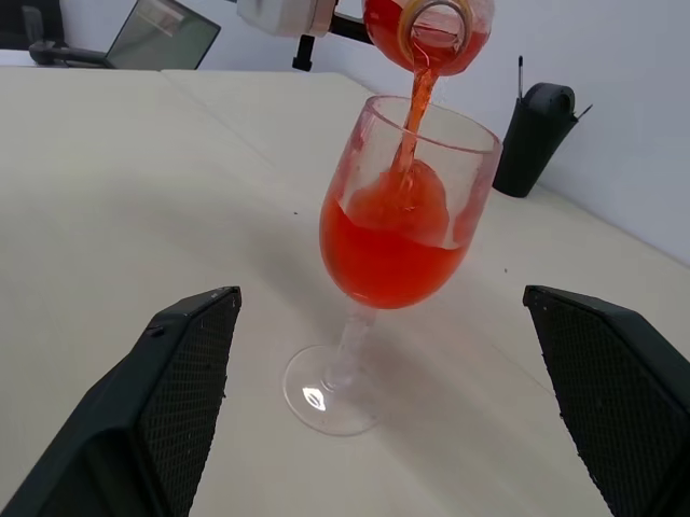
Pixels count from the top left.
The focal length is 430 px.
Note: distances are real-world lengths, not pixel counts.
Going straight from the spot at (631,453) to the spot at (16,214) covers 39.9 centimeters.
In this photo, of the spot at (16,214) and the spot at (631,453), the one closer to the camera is the spot at (631,453).
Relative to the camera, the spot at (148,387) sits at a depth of 6.1 centimeters.
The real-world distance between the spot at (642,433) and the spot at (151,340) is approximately 8.0 centimeters.
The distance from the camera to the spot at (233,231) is 37.4 centimeters.
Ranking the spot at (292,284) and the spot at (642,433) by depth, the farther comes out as the spot at (292,284).
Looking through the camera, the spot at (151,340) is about 7.1 centimeters away.
